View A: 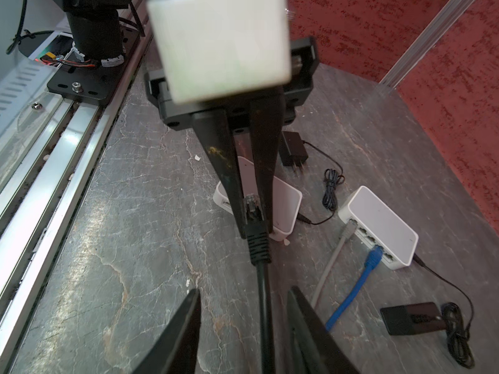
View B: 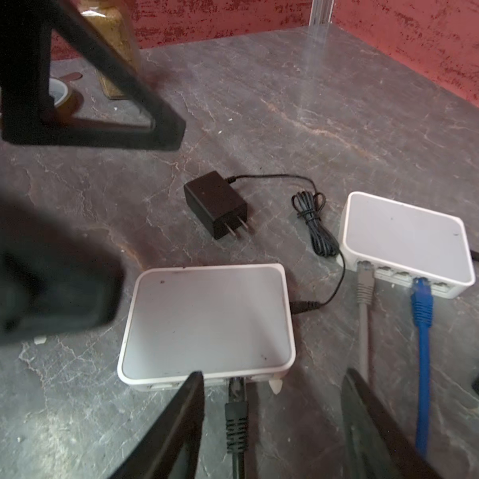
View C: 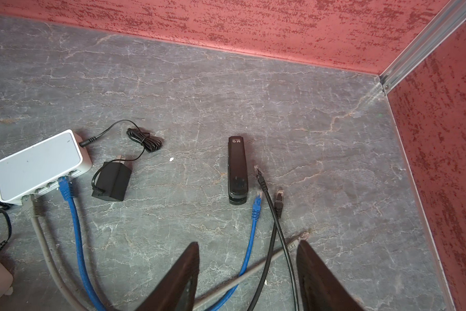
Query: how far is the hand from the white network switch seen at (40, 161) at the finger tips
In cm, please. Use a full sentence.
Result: The white network switch seen at (40, 161) lies roughly 35.2cm from the fingertips.
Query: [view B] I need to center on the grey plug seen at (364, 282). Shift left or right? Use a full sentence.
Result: With respect to the fingers, the grey plug seen at (364, 282) is located on the right.
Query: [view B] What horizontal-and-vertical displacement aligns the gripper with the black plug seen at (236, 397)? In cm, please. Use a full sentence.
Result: The end effector points straight at the black plug seen at (236, 397) after shifting 1.8cm to the left and 6.1cm down.
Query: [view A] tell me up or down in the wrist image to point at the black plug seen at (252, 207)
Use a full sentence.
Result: As shown by the wrist cam, the gripper reaches the black plug seen at (252, 207) in aim by moving up.
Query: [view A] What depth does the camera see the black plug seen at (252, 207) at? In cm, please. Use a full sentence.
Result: From the lens, the black plug seen at (252, 207) is about 13.4cm away.
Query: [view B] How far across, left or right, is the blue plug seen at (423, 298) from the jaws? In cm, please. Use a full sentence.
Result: Relative to the jaws, the side-to-side position of the blue plug seen at (423, 298) is 11.7cm to the right.
